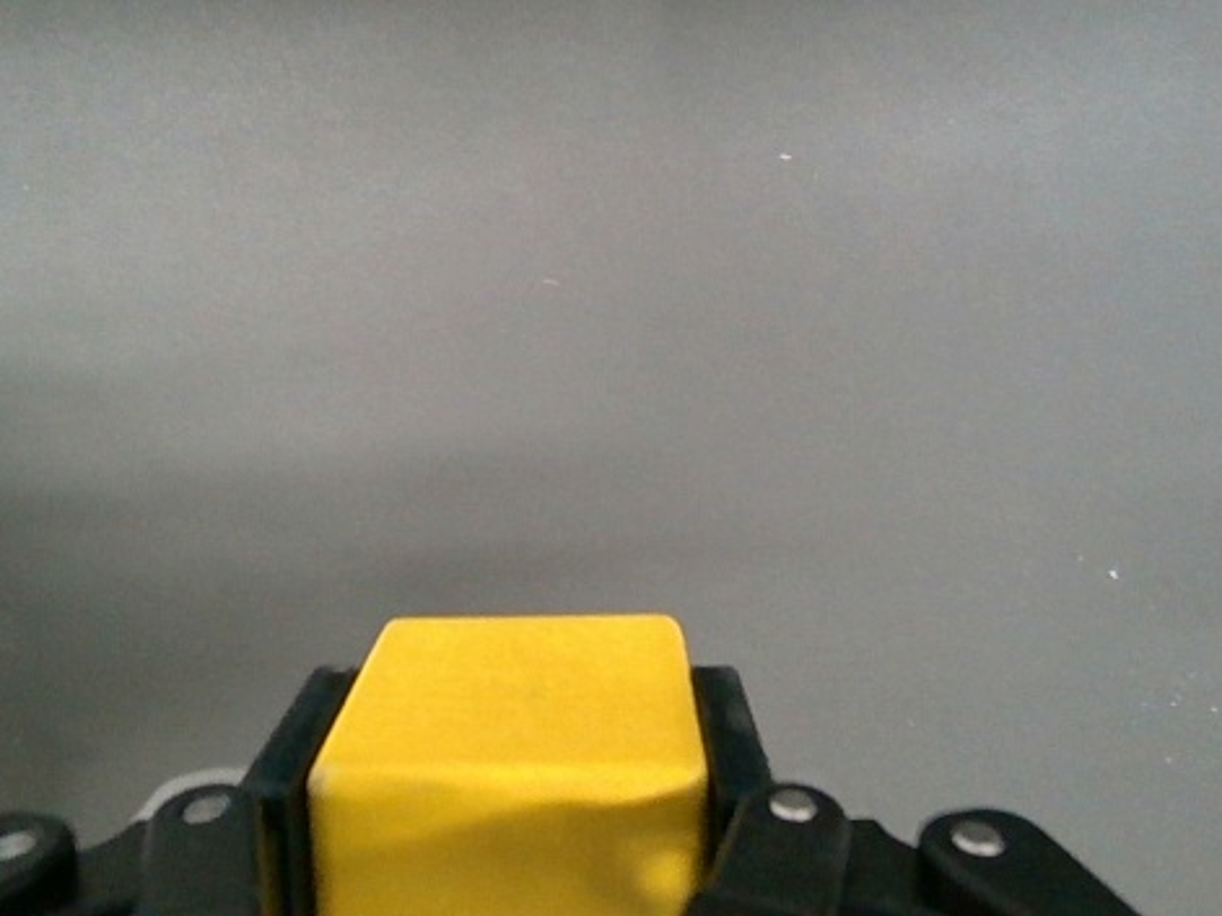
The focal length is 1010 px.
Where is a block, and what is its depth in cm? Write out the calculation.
Pixel: (507, 782)
Endpoints: (312, 805), (704, 805)
Span in the image = 704 - 312 = 392 px
Actual span: about 4.8 cm
Distance = focal length * actual span / span in the image = 1010 * 4.8 / 392 = 12.4 cm
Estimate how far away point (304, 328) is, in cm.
52.2
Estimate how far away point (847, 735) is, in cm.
51.9
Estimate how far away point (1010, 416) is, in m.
0.478
